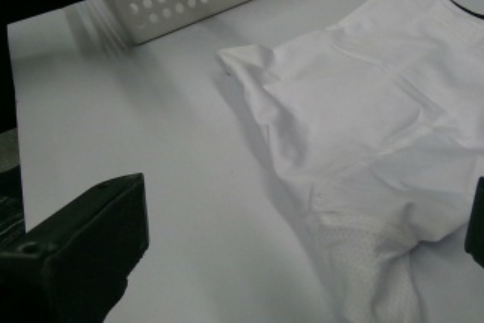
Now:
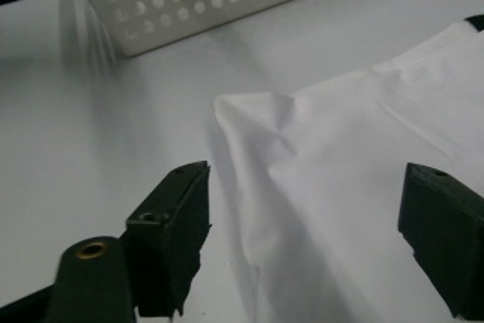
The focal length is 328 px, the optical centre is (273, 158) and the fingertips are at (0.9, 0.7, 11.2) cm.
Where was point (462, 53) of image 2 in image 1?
[383, 11]
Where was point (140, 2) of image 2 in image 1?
out of view
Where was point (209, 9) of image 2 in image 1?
[199, 4]
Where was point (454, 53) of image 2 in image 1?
[378, 11]
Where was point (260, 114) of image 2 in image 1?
[252, 58]
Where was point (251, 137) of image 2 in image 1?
[249, 68]
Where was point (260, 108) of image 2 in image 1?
[251, 55]
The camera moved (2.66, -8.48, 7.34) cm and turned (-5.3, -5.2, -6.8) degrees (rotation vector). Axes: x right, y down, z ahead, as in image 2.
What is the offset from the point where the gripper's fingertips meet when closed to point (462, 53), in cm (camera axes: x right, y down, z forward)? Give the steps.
In image 1: (383, 11)
Lens distortion: small
With the camera's turn undone = (383, 11) rotated by (5.3, 5.2, 6.8) degrees = (444, -16)
Parallax in y = -16 - 53 = -69 px
Pixels from centre = -16 - 158 = -174 px
Depth = (focal length × move down - pixels from centre × move ahead) / parallax = (328 × (-8.48) - (-174) × 7.34) / (-69) = (-2781.44 - (-1277.16)) / (-69) = -1504.28 / (-69) = 21.8 cm
Right of the camera ≈ 12.7 cm
Down from the camera ≈ -7.1 cm
Offset = (right, down, depth) - fingertips = (12.7, -7.1, 21.8) - (0.9, 0.7, 11.2) = (11.8, -7.8, 10.6) cm
Between the fingers? no
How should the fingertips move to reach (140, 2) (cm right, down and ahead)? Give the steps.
In image 1: out of view, so can't triangulate
Depth ≈ 24.8 cm
Right of the camera ≈ -10.1 cm
Down from the camera ≈ -12.0 cm
Offset = (right, down, depth) - fingertips = (-10.1, -12.0, 24.8) - (0.9, 0.7, 11.2) = (-11.0, -12.7, 13.6) cm
Between the fingers? no
